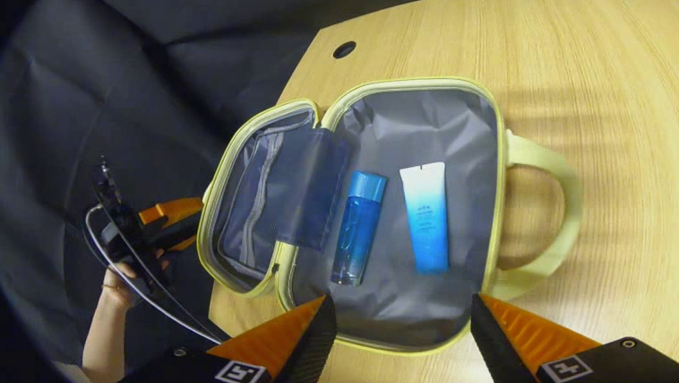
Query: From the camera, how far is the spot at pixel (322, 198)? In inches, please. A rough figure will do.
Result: Approximately 13 in.
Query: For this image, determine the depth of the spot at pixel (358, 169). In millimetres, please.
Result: Around 355 mm.
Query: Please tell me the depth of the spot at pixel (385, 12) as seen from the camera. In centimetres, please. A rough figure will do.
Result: Estimated at 49 cm.
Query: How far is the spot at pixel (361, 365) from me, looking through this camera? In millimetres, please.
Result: Maybe 267 mm.
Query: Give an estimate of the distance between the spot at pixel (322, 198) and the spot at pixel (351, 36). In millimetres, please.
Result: Straight line: 421 mm.
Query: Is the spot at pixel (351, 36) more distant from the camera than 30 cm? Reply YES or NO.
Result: YES.
